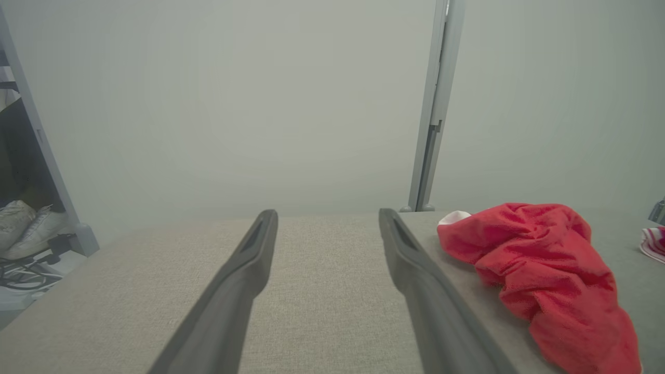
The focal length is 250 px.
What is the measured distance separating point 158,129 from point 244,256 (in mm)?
686

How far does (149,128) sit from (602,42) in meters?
1.198

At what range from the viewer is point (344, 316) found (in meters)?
0.253

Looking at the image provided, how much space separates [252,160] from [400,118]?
407 millimetres

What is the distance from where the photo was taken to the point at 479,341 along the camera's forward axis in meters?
0.055

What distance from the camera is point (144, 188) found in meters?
0.662

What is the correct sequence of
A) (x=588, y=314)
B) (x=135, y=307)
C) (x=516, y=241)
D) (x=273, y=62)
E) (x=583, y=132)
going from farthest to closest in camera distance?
1. (x=583, y=132)
2. (x=273, y=62)
3. (x=135, y=307)
4. (x=516, y=241)
5. (x=588, y=314)

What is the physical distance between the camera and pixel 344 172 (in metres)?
0.717

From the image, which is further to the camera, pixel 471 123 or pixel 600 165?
pixel 600 165

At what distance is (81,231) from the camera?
2.250 ft

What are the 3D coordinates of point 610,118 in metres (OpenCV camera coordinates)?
(0.845, -0.249, 0.733)

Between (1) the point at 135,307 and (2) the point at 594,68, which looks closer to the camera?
(1) the point at 135,307

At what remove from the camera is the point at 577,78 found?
0.674 metres

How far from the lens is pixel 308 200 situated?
73.8 centimetres

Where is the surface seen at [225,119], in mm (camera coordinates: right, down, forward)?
(-263, -197, 619)

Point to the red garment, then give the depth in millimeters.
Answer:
(546,270), 208 millimeters

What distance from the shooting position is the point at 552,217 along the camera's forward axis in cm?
23.8

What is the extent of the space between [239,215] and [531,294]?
677 millimetres
